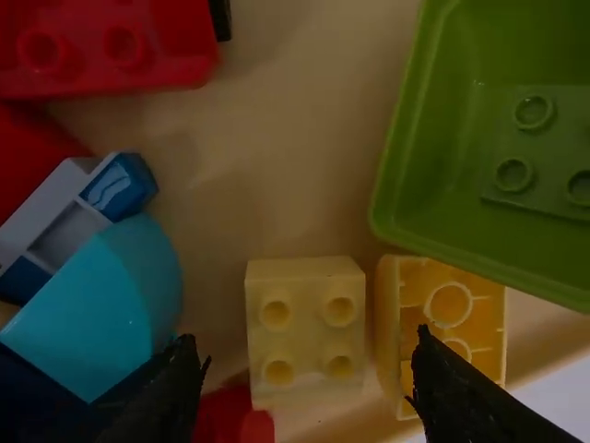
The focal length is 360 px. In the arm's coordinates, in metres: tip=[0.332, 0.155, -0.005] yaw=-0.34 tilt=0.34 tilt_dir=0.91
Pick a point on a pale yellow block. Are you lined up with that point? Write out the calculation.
Pale yellow block: pixel (304, 302)
Going straight down, the gripper lands at: (302, 346)
Gap right in the image ≈ 0.001 m
Gap up in the image ≈ 0.013 m
Image right, in the arm's axes = (cos(yaw), sin(yaw)) = (cos(-0.34), sin(-0.34)) = (0.943, -0.333)
Image up, in the arm's axes = (-sin(yaw), cos(yaw)) = (0.333, 0.943)
Move = gap right × image right + gap up × image up = 0.001 × (0.943, -0.333) + 0.013 × (0.333, 0.943) = (0.005, 0.012) m
Goal = tip + move = (0.332, 0.155) + (0.005, 0.012) = (0.337, 0.167) m
Distance to move = √(0.005² + 0.012²) = 0.013 m
Lined up (within 0.02 m)? 0.013 < 0.02, so yes
